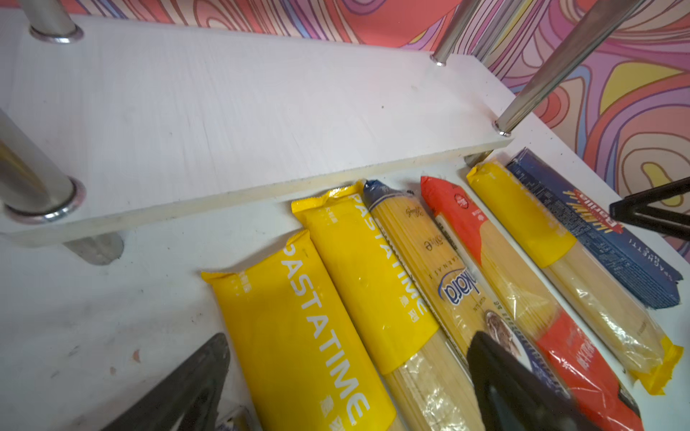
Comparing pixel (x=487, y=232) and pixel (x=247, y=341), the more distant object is pixel (x=487, y=232).
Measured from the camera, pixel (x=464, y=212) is 0.286 meters away.
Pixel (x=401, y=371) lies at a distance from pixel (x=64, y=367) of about 0.220 meters.
